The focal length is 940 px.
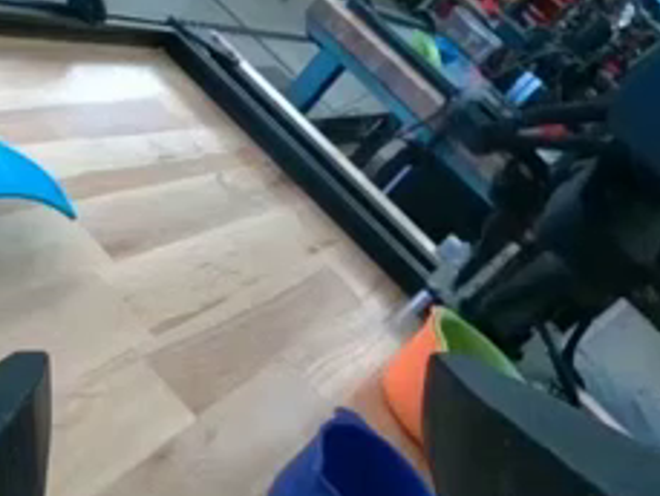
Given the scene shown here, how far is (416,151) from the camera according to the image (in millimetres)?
2026

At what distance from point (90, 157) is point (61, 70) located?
105 millimetres

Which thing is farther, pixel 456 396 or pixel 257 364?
pixel 257 364

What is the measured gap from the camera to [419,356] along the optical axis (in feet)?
1.937

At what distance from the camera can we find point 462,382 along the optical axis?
102mm

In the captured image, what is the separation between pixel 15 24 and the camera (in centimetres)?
60.1

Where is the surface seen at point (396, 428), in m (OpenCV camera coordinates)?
(0.037, 0.109, 0.583)

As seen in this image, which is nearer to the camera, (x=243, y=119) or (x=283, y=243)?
(x=283, y=243)

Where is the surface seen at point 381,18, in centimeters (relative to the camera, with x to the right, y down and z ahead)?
(10.4, -50.1, 208.2)

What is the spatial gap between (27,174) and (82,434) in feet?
0.427

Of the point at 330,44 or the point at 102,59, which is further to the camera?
the point at 330,44

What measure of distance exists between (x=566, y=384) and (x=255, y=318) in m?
0.335

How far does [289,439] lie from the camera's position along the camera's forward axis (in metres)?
0.480

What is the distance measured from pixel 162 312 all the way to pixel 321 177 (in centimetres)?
34.5

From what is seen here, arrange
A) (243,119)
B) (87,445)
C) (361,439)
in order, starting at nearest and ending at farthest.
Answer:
(87,445), (361,439), (243,119)

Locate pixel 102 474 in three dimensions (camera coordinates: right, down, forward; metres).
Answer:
(-0.089, 0.088, 0.355)

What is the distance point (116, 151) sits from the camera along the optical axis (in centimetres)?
59.1

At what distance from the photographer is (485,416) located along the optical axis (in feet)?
0.314

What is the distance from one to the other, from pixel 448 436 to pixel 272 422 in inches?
15.07

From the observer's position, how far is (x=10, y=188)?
397mm

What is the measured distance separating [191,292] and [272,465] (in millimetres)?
117

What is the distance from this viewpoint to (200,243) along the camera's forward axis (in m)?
0.577

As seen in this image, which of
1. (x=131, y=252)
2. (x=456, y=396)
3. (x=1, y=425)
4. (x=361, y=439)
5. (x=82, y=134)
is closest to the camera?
(x=1, y=425)
